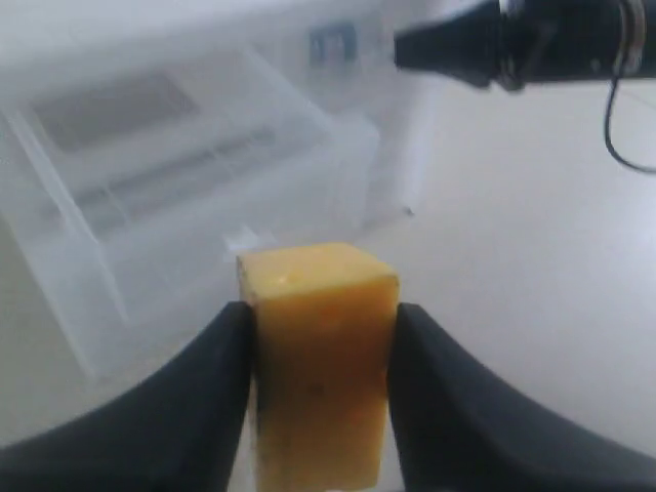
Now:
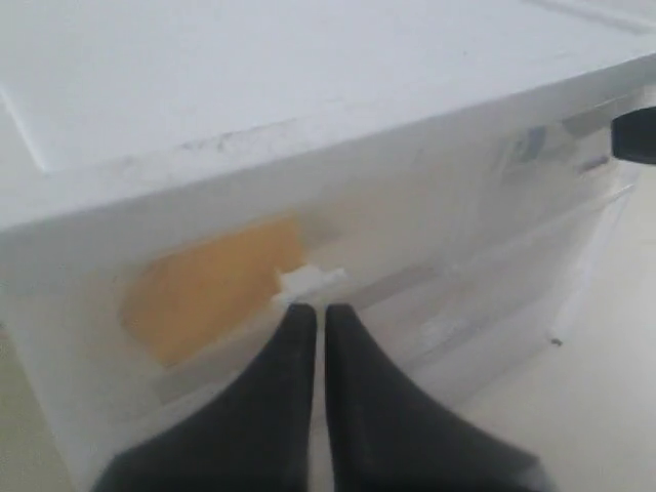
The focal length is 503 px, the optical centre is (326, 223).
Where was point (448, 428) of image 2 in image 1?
on the gripper
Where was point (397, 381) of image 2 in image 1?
on the gripper
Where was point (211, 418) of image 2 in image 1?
on the gripper
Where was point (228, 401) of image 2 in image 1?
on the gripper
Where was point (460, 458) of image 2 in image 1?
on the gripper
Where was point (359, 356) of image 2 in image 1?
on the gripper
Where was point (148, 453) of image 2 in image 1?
on the gripper
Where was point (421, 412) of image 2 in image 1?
on the gripper
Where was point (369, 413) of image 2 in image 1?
on the gripper
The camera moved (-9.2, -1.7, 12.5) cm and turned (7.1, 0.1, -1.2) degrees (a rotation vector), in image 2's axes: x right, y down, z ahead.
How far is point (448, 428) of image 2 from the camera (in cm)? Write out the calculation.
Same point in image 1: it moves with the camera, so can't triangulate
Depth ≈ 6.6 cm
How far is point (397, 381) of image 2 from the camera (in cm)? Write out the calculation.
Same point in image 1: it moves with the camera, so can't triangulate
Depth ≈ 8.2 cm
